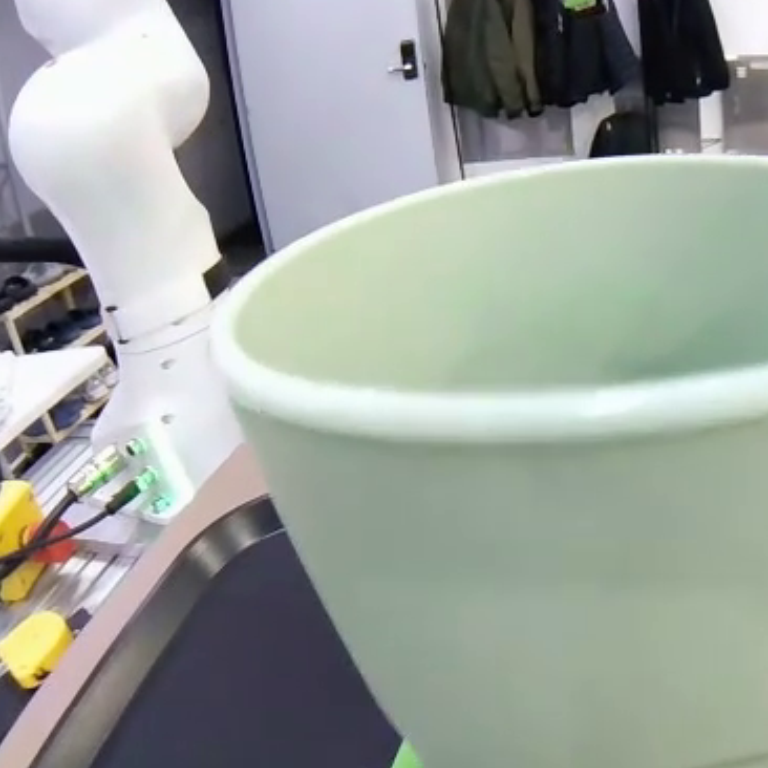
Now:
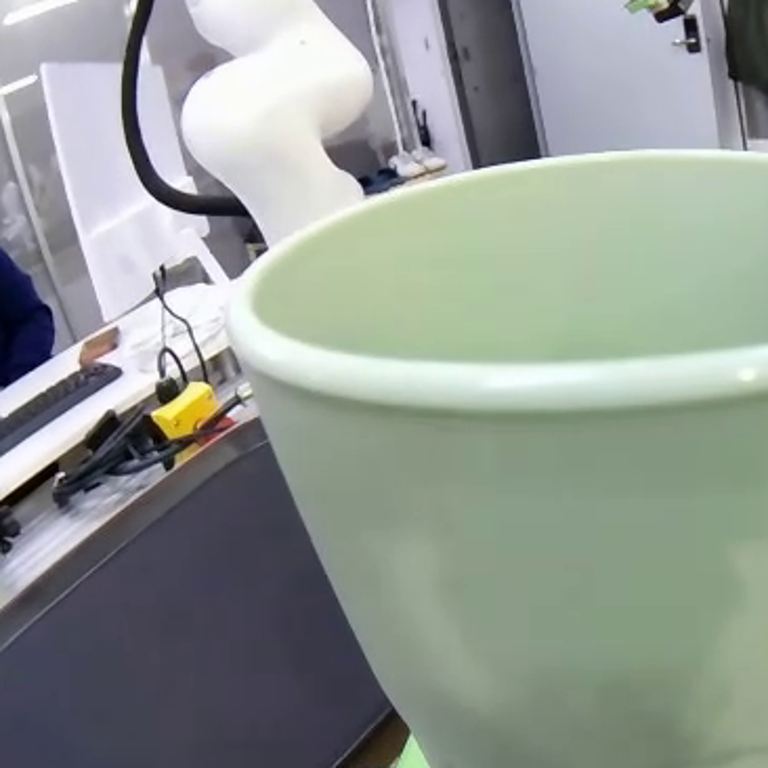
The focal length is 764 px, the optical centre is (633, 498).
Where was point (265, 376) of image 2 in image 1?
on the gripper
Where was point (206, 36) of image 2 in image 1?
[28, 26]
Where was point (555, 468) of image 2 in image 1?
moved
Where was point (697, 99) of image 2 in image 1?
[413, 127]
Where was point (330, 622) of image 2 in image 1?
out of view
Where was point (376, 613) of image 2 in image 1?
on the gripper
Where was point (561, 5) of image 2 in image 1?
[275, 38]
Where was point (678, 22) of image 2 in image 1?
[395, 48]
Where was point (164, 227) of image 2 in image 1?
out of view
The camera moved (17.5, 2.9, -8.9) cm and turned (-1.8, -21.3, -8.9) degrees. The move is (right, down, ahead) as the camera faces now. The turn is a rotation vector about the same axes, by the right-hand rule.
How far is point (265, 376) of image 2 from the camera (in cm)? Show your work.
Same point in image 1: it moves with the camera, so can't triangulate
Estimated depth ≈ 5.5 cm
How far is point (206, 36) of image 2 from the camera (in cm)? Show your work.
Same point in image 1: (28, 26)
Lens distortion: too large to triangulate
Estimated depth ≈ 55.4 cm
